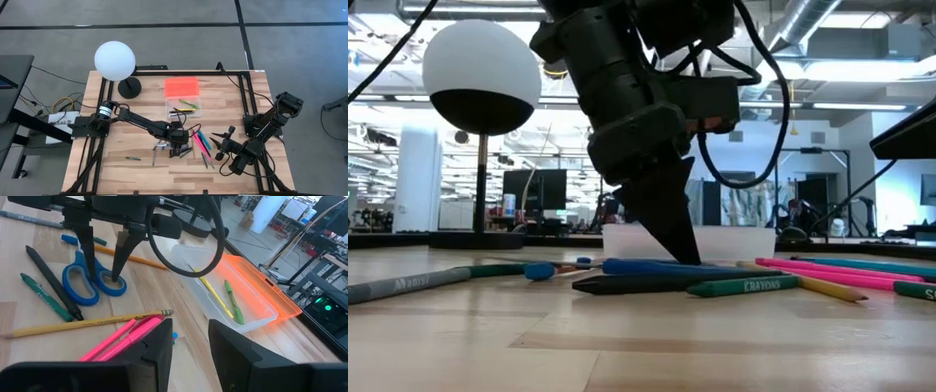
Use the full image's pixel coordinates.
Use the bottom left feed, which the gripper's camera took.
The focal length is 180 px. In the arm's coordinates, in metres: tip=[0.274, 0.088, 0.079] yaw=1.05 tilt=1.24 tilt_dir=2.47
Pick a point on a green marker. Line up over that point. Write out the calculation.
Green marker: at (231, 299)
Spot straight below the gripper: (141, 388)
Offset right in the picture ~ 0.153 m
Offset up in the picture ~ 0.187 m
Picture right, in the arm's axes = (cos(yaw), sin(yaw)) = (cos(1.05), sin(1.05)) = (0.498, 0.867)
Picture up, in the arm's axes = (-sin(yaw), cos(yaw)) = (-0.867, 0.498)
Move = offset right * picture right + offset up * picture up = 0.153 * (0.498, 0.867) + 0.187 * (-0.867, 0.498) = (-0.086, 0.226) m
Target = tip + move = (0.274, 0.088) + (-0.086, 0.226) = (0.188, 0.314) m
Length of the move = sqrt((-0.086)**2 + 0.226**2) = 0.242 m
Lined up already (within 0.02 m)? 0.242 >= 0.02, so no
